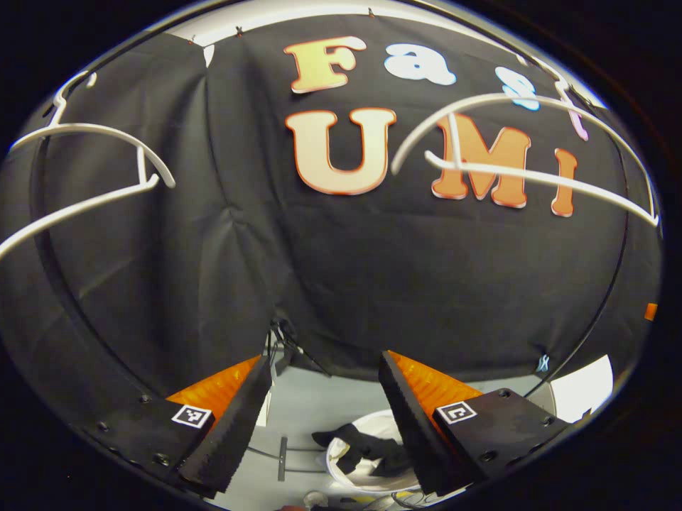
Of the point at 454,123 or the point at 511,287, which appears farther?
the point at 511,287

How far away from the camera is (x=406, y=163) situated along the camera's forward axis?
600mm

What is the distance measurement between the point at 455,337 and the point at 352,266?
624 millimetres

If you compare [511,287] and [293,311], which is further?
[293,311]

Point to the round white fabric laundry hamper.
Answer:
(358, 482)

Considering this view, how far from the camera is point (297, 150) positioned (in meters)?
0.64

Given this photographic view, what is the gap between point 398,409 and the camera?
0.291ft

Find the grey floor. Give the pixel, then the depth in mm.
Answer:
[308, 404], 933 mm

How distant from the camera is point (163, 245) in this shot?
536mm

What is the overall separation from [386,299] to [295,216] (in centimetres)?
48.6

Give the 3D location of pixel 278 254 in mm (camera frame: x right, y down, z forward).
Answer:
(-247, -5, 881)

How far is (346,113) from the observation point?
551 mm

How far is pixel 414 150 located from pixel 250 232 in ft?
2.15

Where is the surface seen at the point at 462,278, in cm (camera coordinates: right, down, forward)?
(44.5, 9.3, 74.4)

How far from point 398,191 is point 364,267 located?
326 millimetres

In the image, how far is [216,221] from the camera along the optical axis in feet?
2.33

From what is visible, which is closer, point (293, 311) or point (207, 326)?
point (207, 326)

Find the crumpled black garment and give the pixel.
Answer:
(366, 448)

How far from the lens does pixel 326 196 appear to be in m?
0.70

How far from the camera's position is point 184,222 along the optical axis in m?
0.60

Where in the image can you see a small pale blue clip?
(543, 364)
